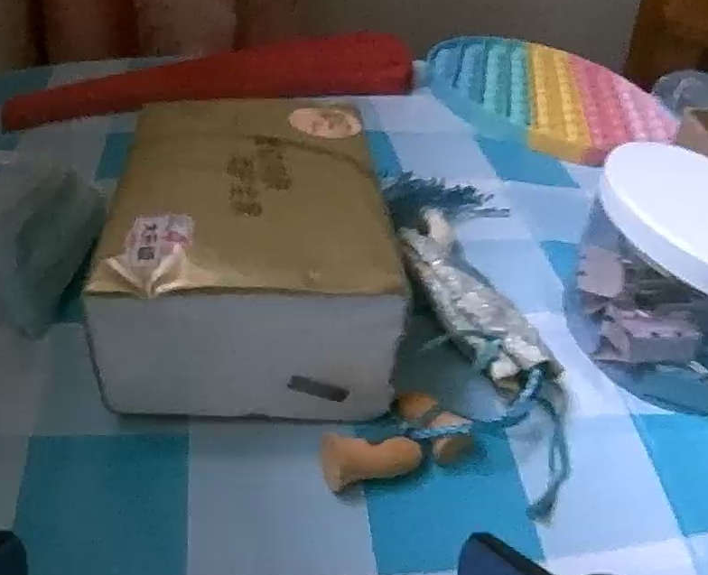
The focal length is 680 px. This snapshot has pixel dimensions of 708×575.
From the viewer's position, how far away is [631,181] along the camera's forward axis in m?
0.242

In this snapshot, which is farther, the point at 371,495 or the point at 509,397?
the point at 509,397

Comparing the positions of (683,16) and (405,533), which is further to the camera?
(683,16)

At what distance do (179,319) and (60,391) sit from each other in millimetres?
68

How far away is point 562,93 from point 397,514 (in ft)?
1.232

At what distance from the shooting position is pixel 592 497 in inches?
8.31

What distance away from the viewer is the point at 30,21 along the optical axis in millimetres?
536

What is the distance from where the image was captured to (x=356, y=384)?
21.0 centimetres

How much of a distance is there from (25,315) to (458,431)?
0.530ft

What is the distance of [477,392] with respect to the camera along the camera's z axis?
240mm

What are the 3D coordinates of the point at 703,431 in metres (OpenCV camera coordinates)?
(0.143, 0.052, 0.241)

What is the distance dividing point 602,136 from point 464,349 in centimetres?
25.5

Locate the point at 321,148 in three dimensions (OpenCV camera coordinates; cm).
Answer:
(-1.1, -5.1, 24.5)

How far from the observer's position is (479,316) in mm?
235

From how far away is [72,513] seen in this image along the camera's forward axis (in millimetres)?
182

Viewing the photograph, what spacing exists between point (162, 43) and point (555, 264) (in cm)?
38.9

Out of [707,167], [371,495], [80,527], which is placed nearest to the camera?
[80,527]

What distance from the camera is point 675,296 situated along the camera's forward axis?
0.223 metres

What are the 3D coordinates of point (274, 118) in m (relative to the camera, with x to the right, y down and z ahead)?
(-0.030, -0.067, 0.261)

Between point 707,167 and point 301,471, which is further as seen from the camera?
point 707,167

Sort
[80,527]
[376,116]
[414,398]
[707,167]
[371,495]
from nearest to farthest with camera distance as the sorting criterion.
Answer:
[80,527] < [371,495] < [414,398] < [707,167] < [376,116]

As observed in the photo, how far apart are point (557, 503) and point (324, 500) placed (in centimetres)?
7.8

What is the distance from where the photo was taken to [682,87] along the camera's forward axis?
98.4 centimetres
